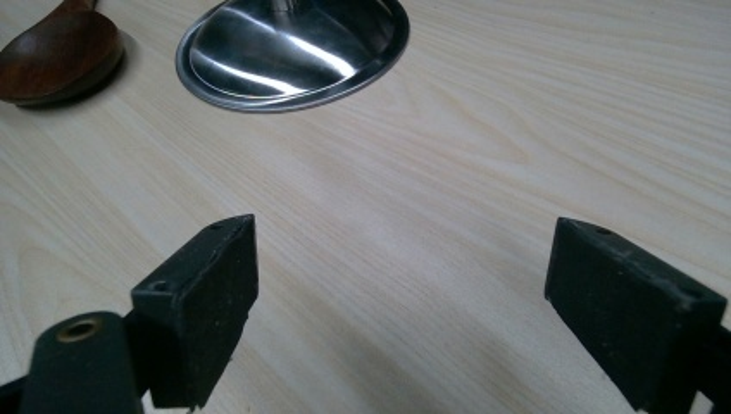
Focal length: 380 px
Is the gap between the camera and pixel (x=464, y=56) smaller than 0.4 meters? yep
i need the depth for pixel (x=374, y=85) 0.20 meters.
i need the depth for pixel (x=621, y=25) Depth: 0.21 meters.
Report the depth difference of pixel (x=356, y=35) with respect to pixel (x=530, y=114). About 0.04 meters.
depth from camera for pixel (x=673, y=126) I'd estimate 0.17 meters.
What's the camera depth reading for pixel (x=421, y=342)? The camera is 0.13 meters from pixel (x=421, y=342).
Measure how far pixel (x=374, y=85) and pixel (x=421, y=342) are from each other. The distance is about 0.14 meters.
